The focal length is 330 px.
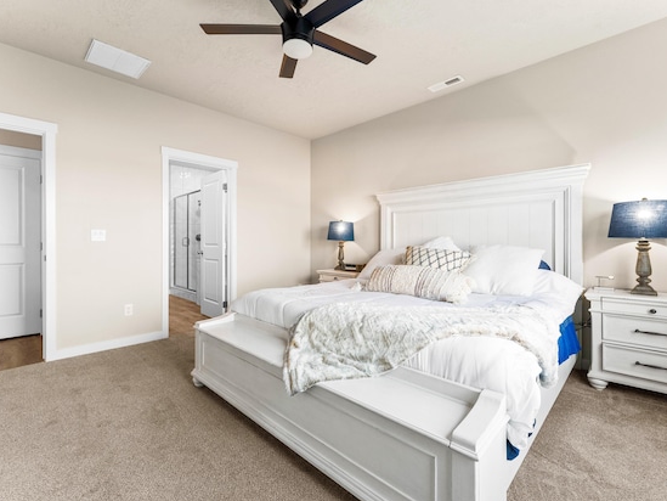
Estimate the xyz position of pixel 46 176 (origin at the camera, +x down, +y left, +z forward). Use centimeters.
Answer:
(-64, 250, 286)

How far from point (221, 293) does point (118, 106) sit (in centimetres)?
231

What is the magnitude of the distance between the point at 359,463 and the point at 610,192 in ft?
9.05

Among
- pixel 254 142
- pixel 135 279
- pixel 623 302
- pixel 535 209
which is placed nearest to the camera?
pixel 623 302

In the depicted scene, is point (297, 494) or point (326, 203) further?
point (326, 203)

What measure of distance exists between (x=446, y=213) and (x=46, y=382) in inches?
145

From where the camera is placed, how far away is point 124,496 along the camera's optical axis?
136cm

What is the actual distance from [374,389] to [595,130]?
9.13 ft

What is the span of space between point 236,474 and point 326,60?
302 cm

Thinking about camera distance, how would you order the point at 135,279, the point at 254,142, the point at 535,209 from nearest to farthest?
the point at 535,209
the point at 135,279
the point at 254,142

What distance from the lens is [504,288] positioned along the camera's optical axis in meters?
2.39

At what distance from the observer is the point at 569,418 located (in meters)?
1.94

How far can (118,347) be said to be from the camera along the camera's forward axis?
3243mm

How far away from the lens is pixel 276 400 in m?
1.72

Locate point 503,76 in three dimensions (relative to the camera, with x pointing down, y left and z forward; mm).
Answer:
(-1645, -1608, 3093)

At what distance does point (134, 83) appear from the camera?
3.31m

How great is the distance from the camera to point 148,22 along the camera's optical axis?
240 centimetres

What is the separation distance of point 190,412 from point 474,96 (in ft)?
11.9

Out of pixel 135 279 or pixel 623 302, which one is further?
pixel 135 279

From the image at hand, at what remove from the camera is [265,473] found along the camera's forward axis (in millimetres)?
1491

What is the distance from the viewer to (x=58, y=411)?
202cm

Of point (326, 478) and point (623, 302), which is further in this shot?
point (623, 302)

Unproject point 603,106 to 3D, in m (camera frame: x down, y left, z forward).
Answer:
(-1.14, -2.15, 2.60)
